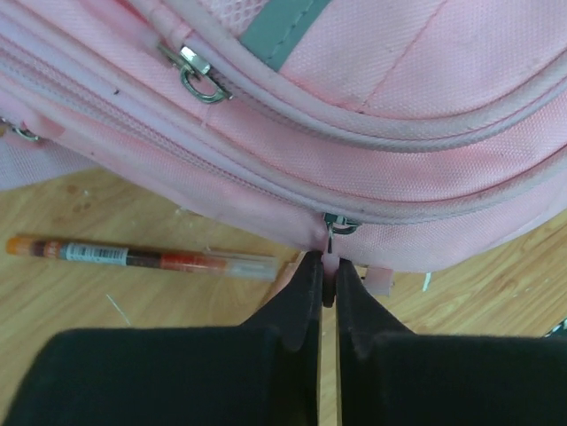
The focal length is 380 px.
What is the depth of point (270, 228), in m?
0.13
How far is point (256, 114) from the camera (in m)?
0.10
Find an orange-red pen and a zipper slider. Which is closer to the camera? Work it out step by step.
Orange-red pen: pixel (139, 257), depth ≈ 21.3 cm
Zipper slider: pixel (339, 224), depth ≈ 12.1 cm
Compare the depths: 12.1 < 21.3
Answer: zipper slider
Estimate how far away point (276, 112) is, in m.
0.10
